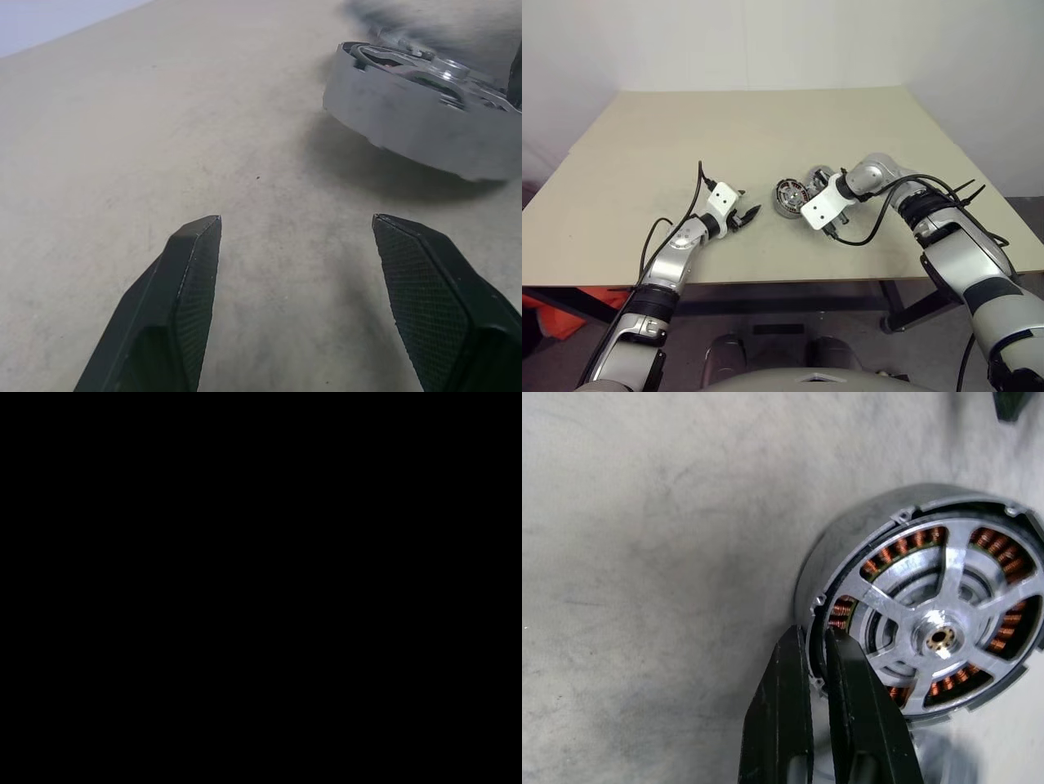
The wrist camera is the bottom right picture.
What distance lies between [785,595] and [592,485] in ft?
0.211

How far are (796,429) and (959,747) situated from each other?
18.6 cm

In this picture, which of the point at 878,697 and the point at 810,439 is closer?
the point at 878,697

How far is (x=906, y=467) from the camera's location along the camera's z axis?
12.4 cm

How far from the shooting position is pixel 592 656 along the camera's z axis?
92mm

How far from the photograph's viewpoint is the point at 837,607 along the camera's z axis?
0.098 m

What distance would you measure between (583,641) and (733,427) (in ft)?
0.239

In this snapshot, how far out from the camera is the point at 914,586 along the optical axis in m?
0.099

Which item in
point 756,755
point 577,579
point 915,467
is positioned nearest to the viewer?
point 756,755

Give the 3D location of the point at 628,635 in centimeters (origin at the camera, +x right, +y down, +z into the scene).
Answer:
(-4.4, 1.3, 9.4)

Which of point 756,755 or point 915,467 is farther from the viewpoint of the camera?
point 915,467

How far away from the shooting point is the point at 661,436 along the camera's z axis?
0.084 metres

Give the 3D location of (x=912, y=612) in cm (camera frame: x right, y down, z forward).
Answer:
(3.9, 0.7, 9.9)

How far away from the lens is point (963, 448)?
135 millimetres

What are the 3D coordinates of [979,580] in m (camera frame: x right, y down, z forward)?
(0.061, -0.002, 0.103)

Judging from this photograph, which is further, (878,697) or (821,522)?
(821,522)

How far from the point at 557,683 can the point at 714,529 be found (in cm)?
6.1

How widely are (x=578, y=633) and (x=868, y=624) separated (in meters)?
0.084

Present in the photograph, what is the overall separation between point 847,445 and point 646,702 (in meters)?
0.105

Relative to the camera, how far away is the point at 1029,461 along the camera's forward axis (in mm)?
159

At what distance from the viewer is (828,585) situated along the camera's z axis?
9.2 cm

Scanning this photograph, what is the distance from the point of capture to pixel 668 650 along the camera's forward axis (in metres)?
0.100

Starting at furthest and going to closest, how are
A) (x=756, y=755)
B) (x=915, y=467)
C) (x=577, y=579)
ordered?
1. (x=915, y=467)
2. (x=577, y=579)
3. (x=756, y=755)
